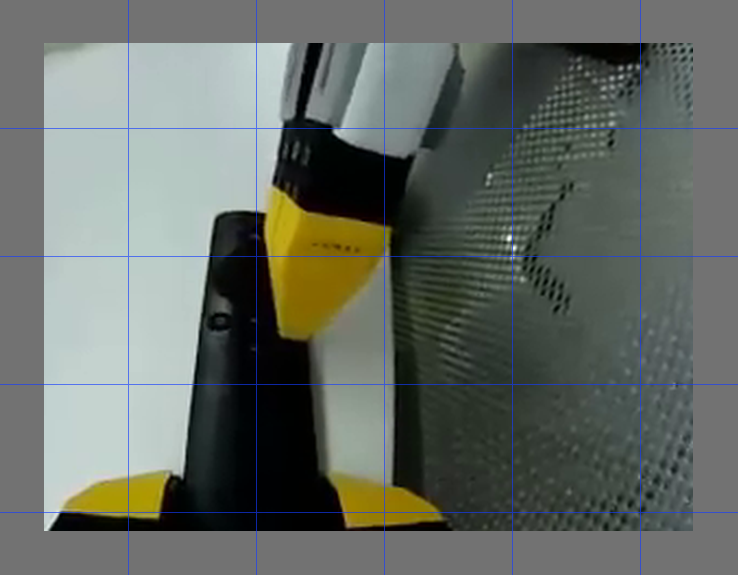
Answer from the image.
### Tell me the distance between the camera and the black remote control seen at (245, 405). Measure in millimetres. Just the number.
120

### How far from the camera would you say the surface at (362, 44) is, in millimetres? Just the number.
89

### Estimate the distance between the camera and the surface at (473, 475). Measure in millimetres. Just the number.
147

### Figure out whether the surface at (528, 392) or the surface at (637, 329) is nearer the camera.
surface at (637, 329)

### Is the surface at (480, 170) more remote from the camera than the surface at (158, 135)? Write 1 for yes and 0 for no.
0

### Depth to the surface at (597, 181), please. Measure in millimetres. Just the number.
151

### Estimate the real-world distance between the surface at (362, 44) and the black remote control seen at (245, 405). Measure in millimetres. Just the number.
96

